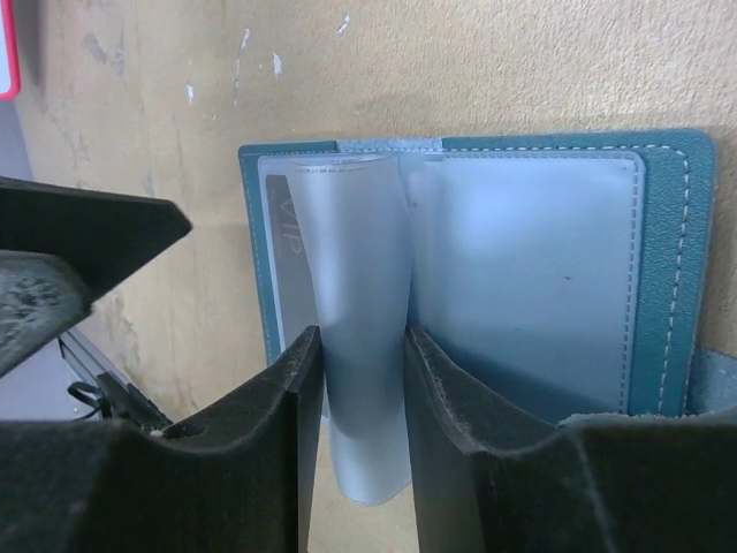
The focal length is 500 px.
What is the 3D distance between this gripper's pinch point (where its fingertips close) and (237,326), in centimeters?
11.7

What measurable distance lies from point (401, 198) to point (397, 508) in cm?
12.2

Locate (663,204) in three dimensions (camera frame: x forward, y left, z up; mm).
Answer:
(89, -53, 13)

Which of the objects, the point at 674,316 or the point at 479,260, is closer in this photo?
the point at 674,316

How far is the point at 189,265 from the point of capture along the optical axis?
10.85 inches

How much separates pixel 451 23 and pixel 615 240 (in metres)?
0.07

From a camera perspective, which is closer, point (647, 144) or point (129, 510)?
point (129, 510)

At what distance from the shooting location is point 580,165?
0.322 ft

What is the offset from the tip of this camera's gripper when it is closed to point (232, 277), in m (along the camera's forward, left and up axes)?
(0.091, 0.064, 0.017)

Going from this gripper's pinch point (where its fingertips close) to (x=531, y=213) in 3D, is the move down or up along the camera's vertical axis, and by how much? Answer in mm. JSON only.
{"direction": "up", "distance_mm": 31}

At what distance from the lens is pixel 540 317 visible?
11.2 cm

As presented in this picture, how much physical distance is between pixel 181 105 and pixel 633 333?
216 millimetres

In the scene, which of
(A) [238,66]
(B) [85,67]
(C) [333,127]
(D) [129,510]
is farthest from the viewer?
(B) [85,67]

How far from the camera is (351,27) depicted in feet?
0.47

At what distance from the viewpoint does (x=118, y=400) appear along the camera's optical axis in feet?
1.43

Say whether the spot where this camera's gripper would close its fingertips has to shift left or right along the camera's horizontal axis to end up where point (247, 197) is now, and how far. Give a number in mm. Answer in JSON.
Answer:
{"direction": "left", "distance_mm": 42}

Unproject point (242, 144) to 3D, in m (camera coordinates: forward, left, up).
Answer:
(0.203, 0.051, 0.053)

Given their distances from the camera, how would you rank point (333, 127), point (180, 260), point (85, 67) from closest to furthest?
point (333, 127), point (180, 260), point (85, 67)

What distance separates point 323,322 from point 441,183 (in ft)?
0.15

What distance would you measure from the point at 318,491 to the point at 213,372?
9.8 cm

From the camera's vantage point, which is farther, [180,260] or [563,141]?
[180,260]

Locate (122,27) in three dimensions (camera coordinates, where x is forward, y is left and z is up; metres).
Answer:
(0.263, 0.130, 0.131)

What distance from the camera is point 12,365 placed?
0.311ft

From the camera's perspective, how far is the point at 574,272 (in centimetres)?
10.4

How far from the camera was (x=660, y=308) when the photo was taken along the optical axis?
0.09 metres

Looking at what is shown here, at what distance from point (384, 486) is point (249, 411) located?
7.8cm

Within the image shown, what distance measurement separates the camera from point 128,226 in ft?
0.56
